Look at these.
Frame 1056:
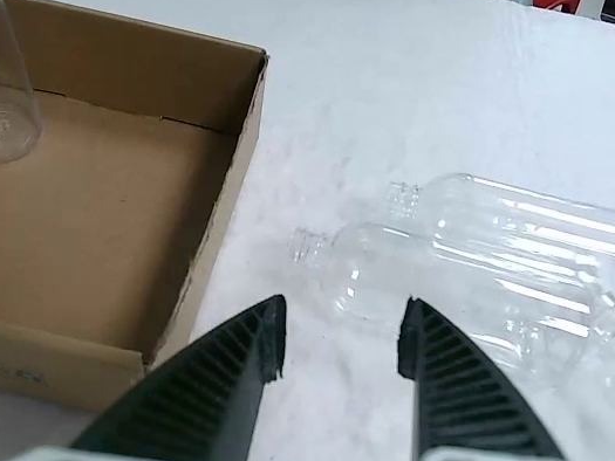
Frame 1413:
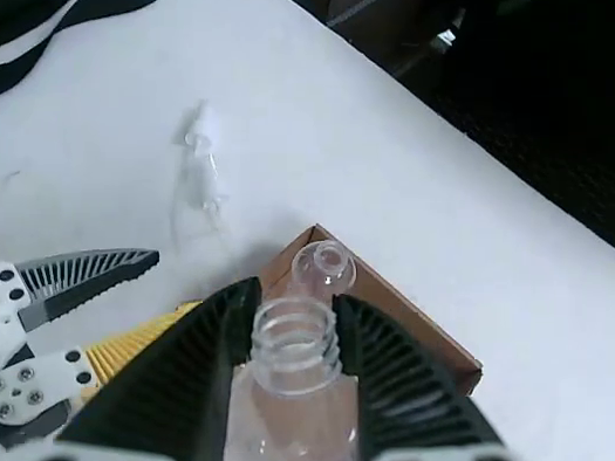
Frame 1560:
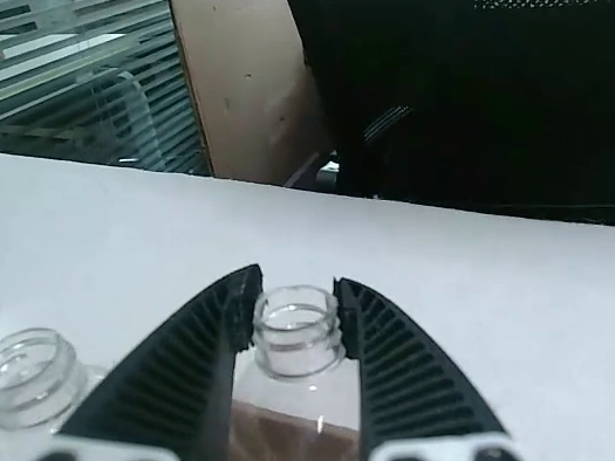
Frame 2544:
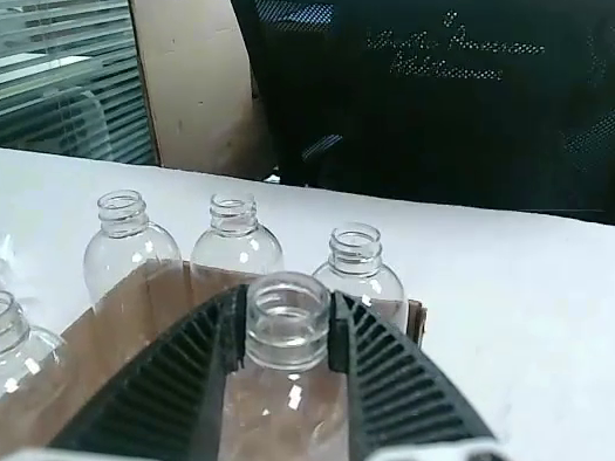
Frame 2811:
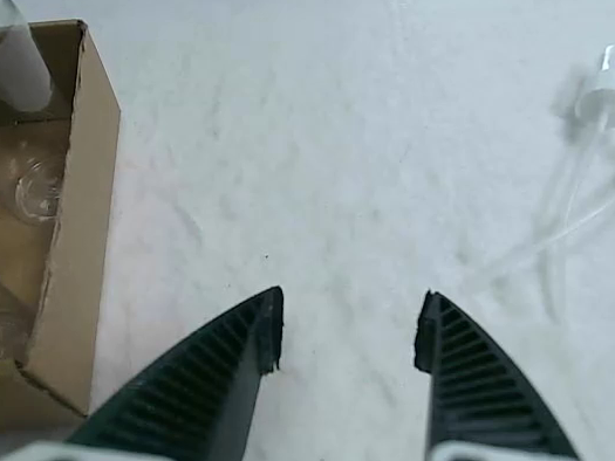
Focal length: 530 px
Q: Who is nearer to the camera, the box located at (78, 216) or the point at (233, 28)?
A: box located at (78, 216)
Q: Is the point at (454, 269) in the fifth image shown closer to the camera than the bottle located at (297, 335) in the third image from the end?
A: Nope
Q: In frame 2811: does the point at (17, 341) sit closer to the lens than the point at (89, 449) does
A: Nope
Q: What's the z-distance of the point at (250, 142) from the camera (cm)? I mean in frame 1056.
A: 26
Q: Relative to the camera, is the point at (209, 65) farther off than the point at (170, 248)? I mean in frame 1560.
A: Yep
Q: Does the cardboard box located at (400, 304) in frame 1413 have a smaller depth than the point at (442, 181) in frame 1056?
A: Nope
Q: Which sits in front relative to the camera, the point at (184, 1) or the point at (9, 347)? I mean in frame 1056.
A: point at (9, 347)
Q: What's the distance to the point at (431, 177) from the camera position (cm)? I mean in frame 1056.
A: 29
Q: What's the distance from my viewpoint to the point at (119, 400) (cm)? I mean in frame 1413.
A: 9
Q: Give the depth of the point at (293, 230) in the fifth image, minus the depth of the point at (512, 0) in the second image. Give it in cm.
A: -38
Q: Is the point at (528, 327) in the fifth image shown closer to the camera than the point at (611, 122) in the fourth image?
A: Yep
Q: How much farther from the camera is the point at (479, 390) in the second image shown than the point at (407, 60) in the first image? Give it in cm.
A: 5
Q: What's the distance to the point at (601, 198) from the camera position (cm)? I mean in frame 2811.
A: 25
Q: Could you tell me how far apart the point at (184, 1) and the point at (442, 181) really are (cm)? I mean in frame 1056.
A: 22
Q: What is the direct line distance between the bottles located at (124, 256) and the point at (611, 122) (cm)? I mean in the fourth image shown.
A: 54
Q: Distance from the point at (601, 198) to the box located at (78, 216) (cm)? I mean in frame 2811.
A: 23
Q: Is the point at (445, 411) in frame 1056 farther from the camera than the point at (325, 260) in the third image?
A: Nope
